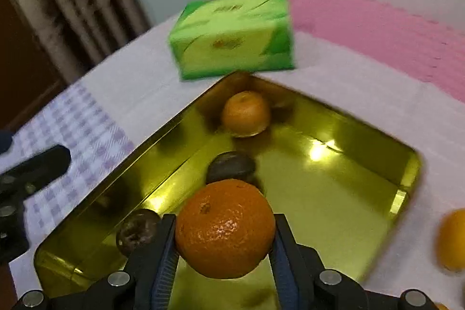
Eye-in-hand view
If you counted objects on each side of the photo's vertical midline, which side's count, right or left, would leave out the gold metal tray seen at column 340, row 180?
A. right
B. left
B
Which way, left or right, should the view swing so the shot moves off the dark fruit seen at column 136, row 231 and onto the green tissue pack?
A. left
B. right
B
If the green tissue pack and the dark fruit seen at column 136, row 231 were accidentally swapped, on which side of the dark fruit seen at column 136, row 231 would the green tissue pack then be, right or left?
A. right
B. left
B
